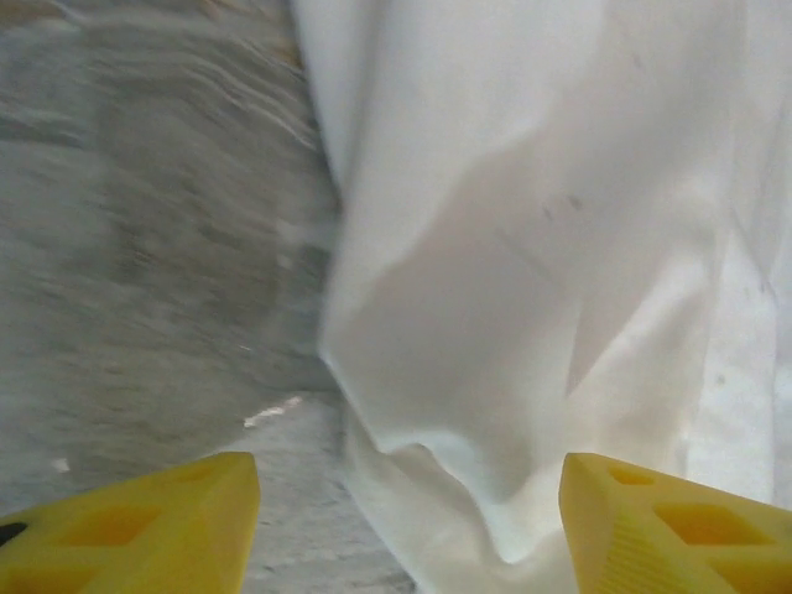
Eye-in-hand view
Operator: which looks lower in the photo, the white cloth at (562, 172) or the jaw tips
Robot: the jaw tips
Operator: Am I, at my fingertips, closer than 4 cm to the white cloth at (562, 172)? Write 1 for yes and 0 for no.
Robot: 0
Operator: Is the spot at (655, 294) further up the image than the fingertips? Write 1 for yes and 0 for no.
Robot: 1
